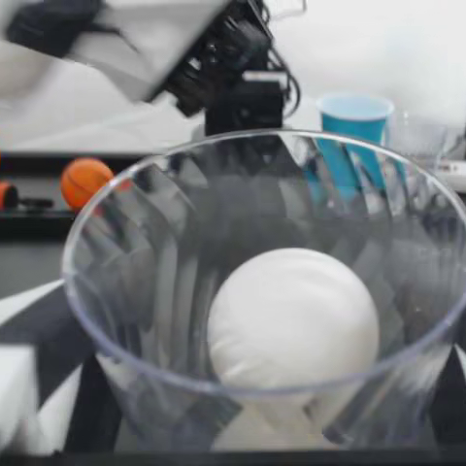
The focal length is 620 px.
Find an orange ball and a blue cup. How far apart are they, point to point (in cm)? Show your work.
Orange ball: pixel (84, 175), depth ≈ 70.6 cm
Blue cup: pixel (354, 116), depth ≈ 74.7 cm
Offset across the image ≈ 32.1 cm
Depth offset = 74.7 − 70.6 = 4.1 cm
Distance = √(offset across the image² + depth offset²) = √(32.1² + 4.1²) = 32.4 cm
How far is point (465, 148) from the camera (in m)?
0.847
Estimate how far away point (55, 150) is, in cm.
91.5
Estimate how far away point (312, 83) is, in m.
0.938
